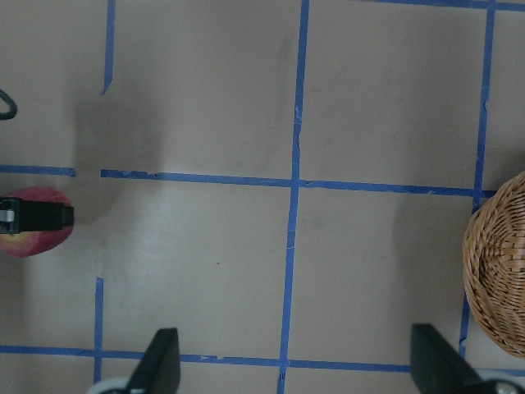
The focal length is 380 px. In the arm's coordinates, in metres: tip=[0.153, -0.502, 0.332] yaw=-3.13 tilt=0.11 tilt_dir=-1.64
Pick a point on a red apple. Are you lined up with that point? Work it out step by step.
Red apple: pixel (26, 244)
Spot straight below the gripper: (272, 242)
Offset right in the picture ~ -0.257 m
Offset up in the picture ~ 0.016 m
Picture right, in the arm's axes = (cos(yaw), sin(yaw)) = (cos(-3.13), sin(-3.13)) = (-1.000, -0.012)
Picture up, in the arm's axes = (-sin(yaw), cos(yaw)) = (0.012, -1.000)
Move = offset right * picture right + offset up * picture up = -0.257 * (-1.000, -0.012) + 0.016 * (0.012, -1.000) = (0.257, -0.013) m
Goal = tip + move = (0.153, -0.502) + (0.257, -0.013) = (0.410, -0.515) m
Distance to move = sqrt(0.257**2 + (-0.013)**2) = 0.257 m
Lined up (within 0.02 m)? 0.257 >= 0.02, so no
